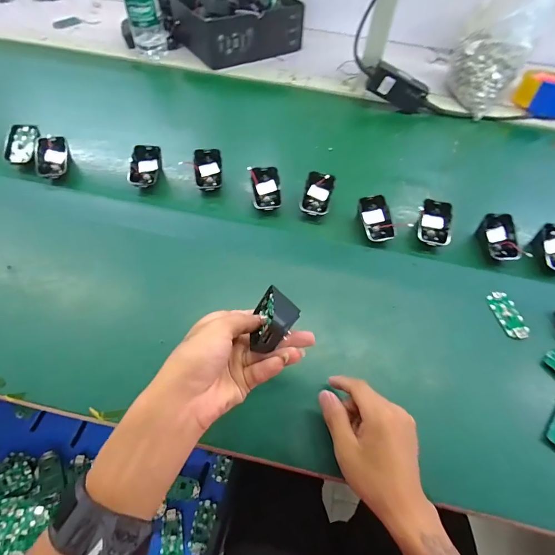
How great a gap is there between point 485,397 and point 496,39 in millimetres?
690

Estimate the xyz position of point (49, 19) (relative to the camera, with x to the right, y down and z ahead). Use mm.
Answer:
(-564, -637, 855)

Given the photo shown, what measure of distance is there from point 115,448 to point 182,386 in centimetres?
6.5

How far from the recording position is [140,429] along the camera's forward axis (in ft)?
0.80

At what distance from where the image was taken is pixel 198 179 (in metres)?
0.54

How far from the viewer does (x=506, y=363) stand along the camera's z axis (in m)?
0.45

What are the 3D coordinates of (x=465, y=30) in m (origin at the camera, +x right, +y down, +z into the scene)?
(0.404, -0.529, 0.742)

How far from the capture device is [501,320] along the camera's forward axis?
44.8 cm

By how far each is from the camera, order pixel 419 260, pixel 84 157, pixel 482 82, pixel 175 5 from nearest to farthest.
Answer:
pixel 419 260
pixel 84 157
pixel 482 82
pixel 175 5

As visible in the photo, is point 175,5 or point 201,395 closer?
point 201,395

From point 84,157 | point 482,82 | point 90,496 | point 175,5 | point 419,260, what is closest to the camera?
point 90,496

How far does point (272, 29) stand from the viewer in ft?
2.44

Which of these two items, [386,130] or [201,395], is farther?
[386,130]

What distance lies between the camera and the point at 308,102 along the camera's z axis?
2.523 ft

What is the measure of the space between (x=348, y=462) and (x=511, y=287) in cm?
33.4

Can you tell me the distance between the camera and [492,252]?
496 millimetres

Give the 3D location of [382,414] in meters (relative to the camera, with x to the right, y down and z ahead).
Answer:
(0.097, 0.125, 0.318)

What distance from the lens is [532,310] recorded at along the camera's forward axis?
0.45 m

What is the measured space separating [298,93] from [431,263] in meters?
0.52

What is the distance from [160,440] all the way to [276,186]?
0.39m

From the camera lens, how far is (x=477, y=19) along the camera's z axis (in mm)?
719

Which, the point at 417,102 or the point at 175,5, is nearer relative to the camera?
the point at 417,102

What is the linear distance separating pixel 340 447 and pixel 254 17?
2.640 ft
